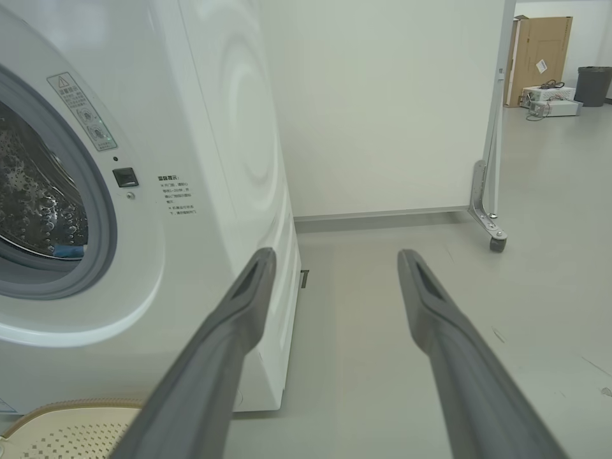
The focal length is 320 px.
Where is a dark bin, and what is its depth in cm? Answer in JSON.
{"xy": [593, 86], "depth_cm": 223.3}
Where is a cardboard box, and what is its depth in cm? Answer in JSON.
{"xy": [539, 58], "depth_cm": 237.6}
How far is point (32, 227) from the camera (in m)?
0.505
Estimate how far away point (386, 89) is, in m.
0.797
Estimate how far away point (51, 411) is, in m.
0.431
